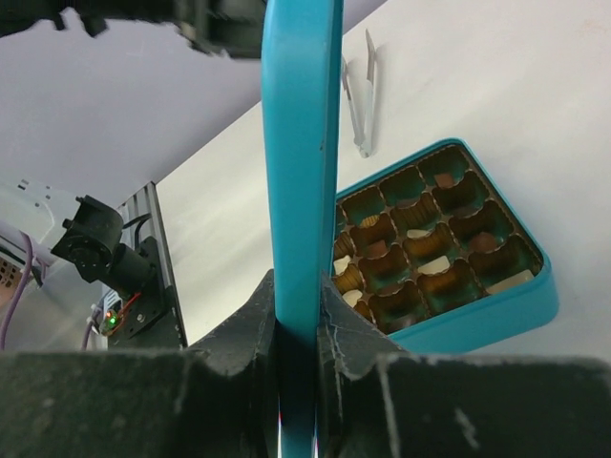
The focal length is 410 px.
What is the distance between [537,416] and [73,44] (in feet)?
2.83

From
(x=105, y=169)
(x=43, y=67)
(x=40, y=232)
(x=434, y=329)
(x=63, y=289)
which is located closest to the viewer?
(x=434, y=329)

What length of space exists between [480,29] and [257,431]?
2.197 ft

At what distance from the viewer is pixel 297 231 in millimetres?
83

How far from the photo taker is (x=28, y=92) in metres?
0.72

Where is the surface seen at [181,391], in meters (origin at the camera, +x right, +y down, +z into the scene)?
(-0.011, 0.014, 0.036)

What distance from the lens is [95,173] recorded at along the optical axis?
0.83 m

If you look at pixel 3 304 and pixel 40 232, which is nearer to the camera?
pixel 40 232

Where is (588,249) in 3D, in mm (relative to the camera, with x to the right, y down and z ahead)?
(222, 16, 323)

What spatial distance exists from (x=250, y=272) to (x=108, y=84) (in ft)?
1.65

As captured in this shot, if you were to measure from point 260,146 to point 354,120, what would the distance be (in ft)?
0.62

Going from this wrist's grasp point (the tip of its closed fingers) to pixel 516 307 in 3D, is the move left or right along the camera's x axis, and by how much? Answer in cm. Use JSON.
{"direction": "right", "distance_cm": 14.9}

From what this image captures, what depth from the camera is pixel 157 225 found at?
71.8cm

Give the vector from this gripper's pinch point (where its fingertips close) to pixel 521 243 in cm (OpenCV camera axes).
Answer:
(16.5, -0.6, 15.9)

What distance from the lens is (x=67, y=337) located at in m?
0.65

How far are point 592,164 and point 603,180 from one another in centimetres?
2.2

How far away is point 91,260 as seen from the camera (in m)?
0.53

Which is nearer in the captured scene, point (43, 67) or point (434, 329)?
point (434, 329)

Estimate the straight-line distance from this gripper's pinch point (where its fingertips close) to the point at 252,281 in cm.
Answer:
36.4

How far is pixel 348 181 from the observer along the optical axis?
0.53 metres

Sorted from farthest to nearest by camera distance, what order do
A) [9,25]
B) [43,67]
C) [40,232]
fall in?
[43,67], [40,232], [9,25]

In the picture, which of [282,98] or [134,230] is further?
[134,230]

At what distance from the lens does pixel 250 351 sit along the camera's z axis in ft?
0.25

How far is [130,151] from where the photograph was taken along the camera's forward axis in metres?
0.84

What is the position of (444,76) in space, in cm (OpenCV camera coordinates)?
(19.0, -20.9, 56.5)

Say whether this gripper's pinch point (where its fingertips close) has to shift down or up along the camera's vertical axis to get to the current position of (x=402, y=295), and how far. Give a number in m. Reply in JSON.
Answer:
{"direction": "down", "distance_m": 0.038}

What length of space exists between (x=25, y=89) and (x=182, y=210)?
0.35 metres
